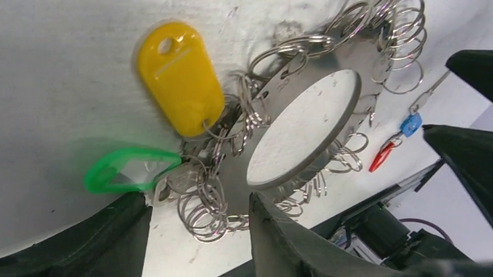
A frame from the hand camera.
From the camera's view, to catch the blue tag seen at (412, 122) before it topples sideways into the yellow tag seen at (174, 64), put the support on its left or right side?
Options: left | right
left
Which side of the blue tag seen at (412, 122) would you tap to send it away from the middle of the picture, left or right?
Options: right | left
left
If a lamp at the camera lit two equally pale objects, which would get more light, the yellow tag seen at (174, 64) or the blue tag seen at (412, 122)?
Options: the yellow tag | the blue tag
the yellow tag
